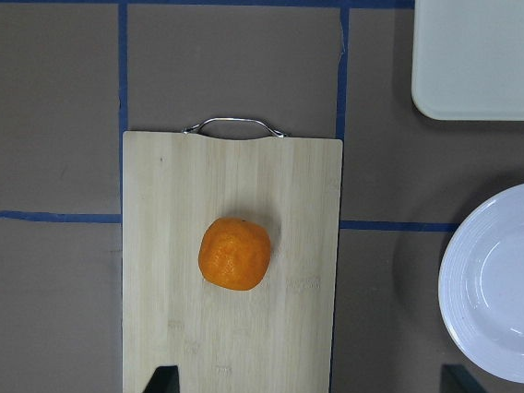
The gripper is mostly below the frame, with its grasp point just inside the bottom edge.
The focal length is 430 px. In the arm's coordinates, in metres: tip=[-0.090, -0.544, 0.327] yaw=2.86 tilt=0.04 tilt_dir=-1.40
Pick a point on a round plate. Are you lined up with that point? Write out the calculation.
Round plate: at (503, 267)
Where the gripper would land: (291, 253)
Gap right in the image ≈ 0.236 m
Gap up in the image ≈ -0.022 m
Image right, in the arm's axes = (cos(yaw), sin(yaw)) = (cos(2.86), sin(2.86)) = (-0.961, 0.278)
Image up, in the arm's axes = (-sin(yaw), cos(yaw)) = (-0.278, -0.961)
Move = gap right × image right + gap up × image up = 0.236 × (-0.961, 0.278) + (-0.022) × (-0.278, -0.961) = (-0.221, 0.087) m
New position = tip + move = (-0.090, -0.544) + (-0.221, 0.087) = (-0.311, -0.457) m
Length of the move = √((-0.221)² + 0.087²) = 0.238 m
Lined up (within 0.02 m)? 0.238 ≥ 0.02, so no
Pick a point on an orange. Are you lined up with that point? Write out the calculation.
Orange: at (234, 254)
Where the gripper would land: (291, 253)
Gap right in the image ≈ -0.056 m
Gap up in the image ≈ 0.010 m
Image right, in the arm's axes = (cos(yaw), sin(yaw)) = (cos(2.86), sin(2.86)) = (-0.961, 0.278)
Image up, in the arm's axes = (-sin(yaw), cos(yaw)) = (-0.278, -0.961)
Move = gap right × image right + gap up × image up = -0.056 × (-0.961, 0.278) + 0.010 × (-0.278, -0.961) = (0.051, -0.025) m
New position = tip + move = (-0.090, -0.544) + (0.051, -0.025) = (-0.039, -0.569) m
Length of the move = √(0.051² + (-0.025)²) = 0.057 m
Lined up (within 0.02 m)? 0.057 ≥ 0.02, so no
